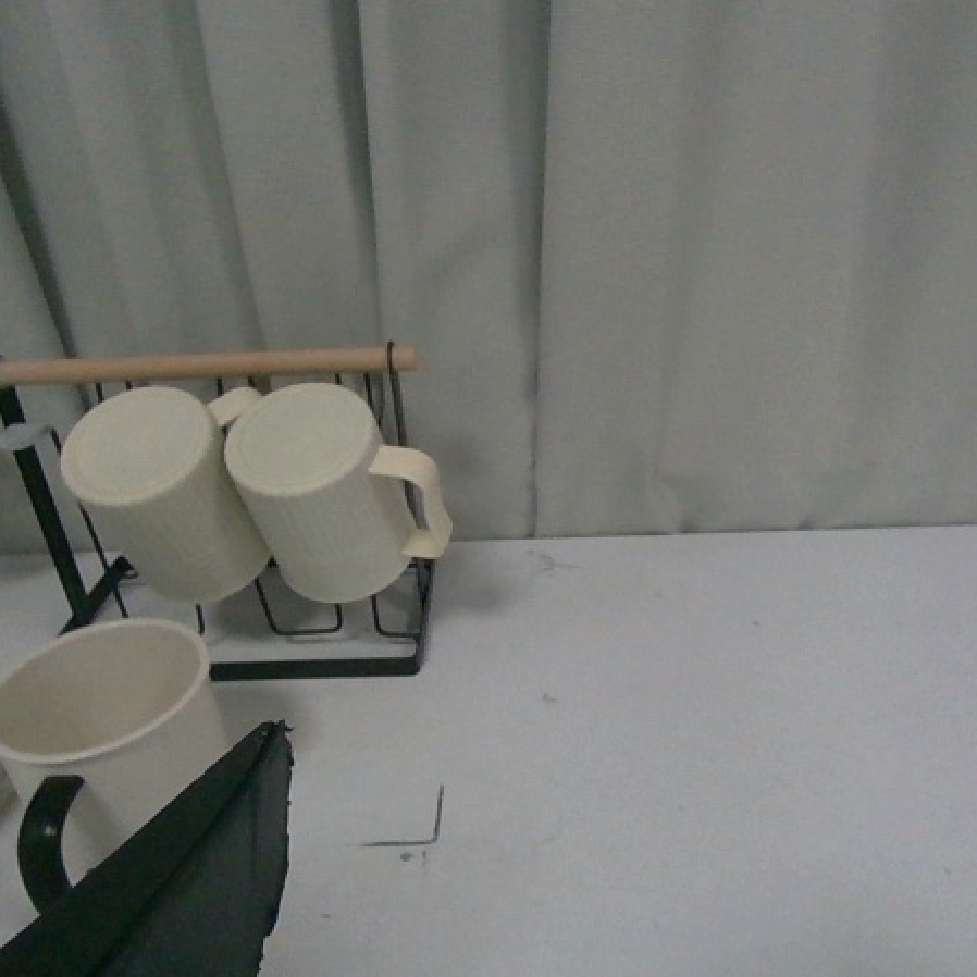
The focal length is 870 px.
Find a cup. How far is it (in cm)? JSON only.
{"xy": [142, 455], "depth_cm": 41.3}
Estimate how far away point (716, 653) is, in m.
0.520
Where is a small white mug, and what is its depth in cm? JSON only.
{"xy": [114, 708], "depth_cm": 42.1}
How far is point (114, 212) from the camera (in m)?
0.467
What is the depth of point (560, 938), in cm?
36.2
